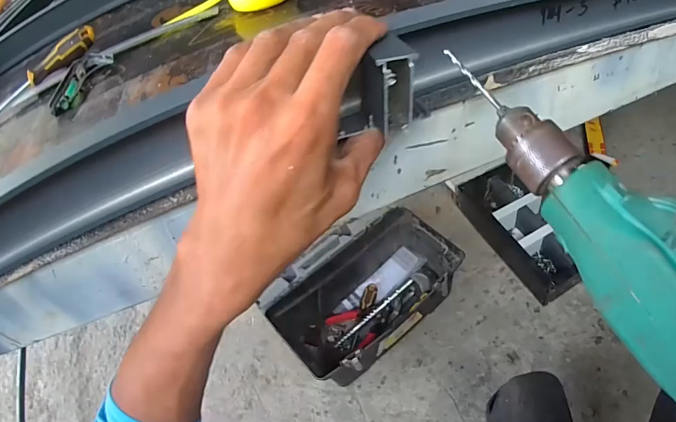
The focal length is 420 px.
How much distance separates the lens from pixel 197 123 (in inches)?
7.32

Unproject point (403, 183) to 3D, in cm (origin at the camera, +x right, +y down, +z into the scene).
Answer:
(4.8, -2.0, 30.3)

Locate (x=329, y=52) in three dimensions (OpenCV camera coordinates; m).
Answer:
(-0.006, -0.066, 0.171)

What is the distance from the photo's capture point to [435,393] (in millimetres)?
841

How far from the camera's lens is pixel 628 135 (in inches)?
44.74

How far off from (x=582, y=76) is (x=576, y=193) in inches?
7.62

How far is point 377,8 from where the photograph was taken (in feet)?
1.142

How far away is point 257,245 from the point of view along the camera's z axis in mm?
189

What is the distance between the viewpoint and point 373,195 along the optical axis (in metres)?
0.304

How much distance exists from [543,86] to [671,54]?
178mm

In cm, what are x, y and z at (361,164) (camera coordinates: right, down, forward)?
(1.2, -2.4, 21.8)

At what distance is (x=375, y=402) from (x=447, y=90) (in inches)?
31.15

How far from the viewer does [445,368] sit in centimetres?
87.2

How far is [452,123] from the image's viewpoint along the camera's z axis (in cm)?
28.2

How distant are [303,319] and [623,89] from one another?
0.820m

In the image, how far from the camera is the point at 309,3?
386mm
